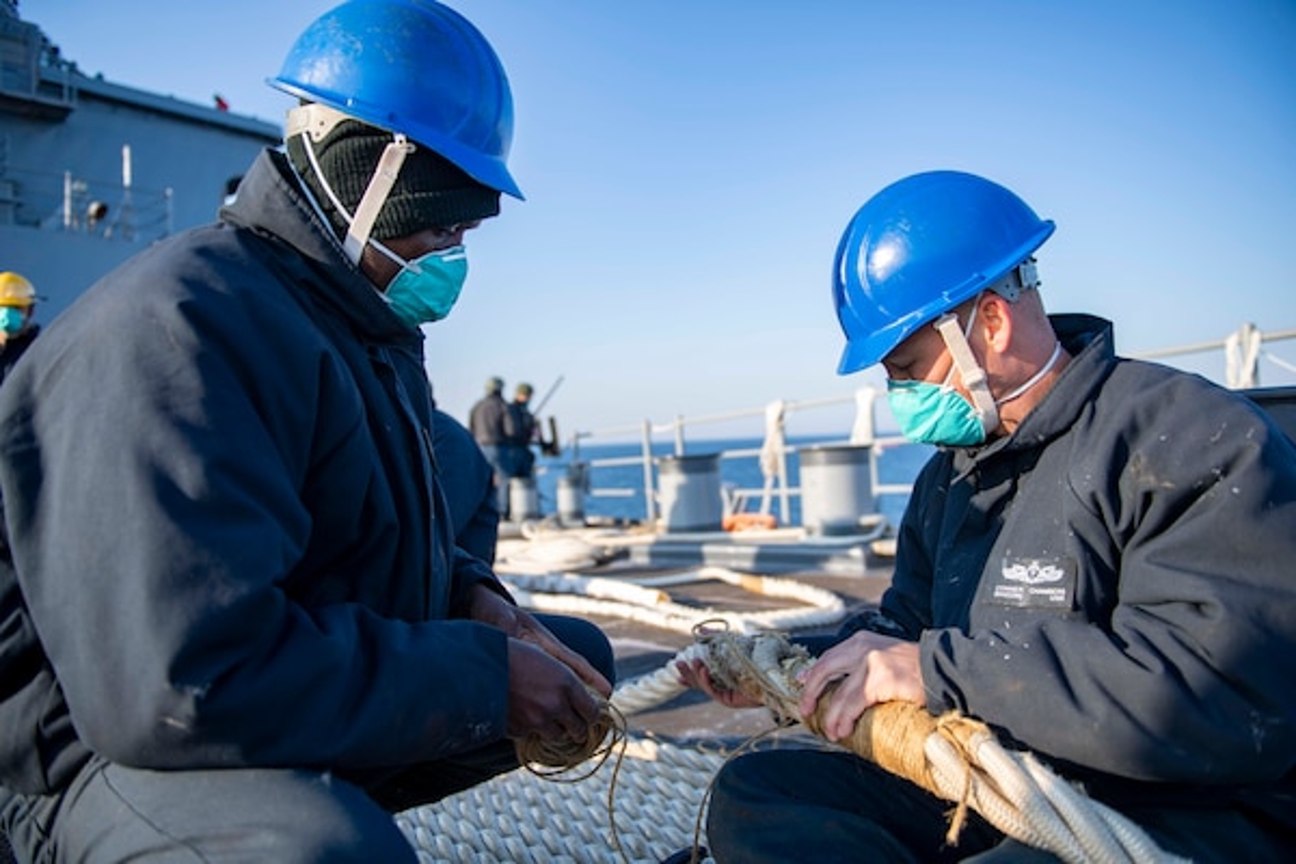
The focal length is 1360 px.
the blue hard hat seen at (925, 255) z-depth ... 1.59 meters
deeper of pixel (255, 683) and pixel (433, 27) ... pixel (433, 27)
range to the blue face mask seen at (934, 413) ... 1.60 meters
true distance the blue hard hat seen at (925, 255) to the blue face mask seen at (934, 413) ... 0.19 meters
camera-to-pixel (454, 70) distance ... 1.55 meters
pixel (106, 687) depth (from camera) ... 1.25 meters
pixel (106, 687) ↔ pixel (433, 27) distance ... 0.80 meters
